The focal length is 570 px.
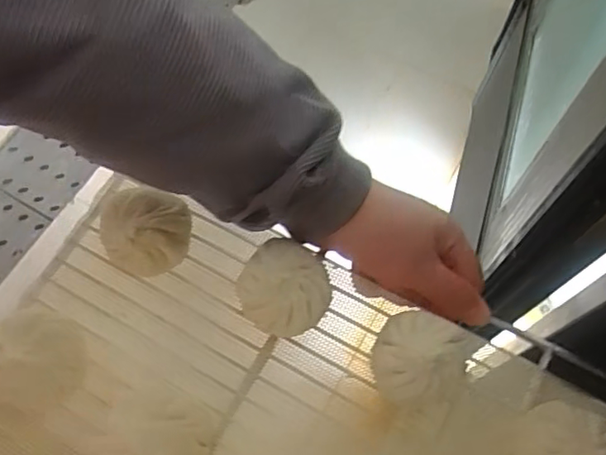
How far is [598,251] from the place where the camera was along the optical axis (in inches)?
12.47

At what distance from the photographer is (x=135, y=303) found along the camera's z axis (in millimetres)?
359

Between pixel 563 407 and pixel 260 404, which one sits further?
pixel 260 404

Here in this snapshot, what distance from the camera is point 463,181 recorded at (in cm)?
69.5

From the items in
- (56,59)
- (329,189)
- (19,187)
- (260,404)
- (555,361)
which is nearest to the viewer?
(56,59)

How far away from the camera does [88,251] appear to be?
0.375m

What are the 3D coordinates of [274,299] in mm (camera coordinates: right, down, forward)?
(-16, 39, 313)

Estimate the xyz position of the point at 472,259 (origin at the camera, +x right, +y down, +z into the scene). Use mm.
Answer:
(104, 19, 351)

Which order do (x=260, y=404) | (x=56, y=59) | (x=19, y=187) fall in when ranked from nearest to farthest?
(x=56, y=59) → (x=260, y=404) → (x=19, y=187)

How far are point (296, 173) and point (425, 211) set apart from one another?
9.2 centimetres

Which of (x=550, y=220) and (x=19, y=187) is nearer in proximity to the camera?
(x=550, y=220)

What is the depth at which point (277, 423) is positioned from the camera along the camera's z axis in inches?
18.48

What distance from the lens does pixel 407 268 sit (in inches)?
13.00

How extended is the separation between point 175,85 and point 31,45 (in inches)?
2.17

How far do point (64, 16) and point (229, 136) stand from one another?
0.277 feet

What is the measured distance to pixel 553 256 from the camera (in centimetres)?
33.4

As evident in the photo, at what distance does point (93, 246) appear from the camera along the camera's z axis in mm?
376

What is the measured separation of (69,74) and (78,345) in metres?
0.159

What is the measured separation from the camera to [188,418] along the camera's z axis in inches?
11.75

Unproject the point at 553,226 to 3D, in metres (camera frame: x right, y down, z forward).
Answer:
(0.137, -0.001, 0.315)

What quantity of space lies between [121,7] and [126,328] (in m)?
0.200

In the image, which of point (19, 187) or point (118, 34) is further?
point (19, 187)

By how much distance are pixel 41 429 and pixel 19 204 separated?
35.93 inches
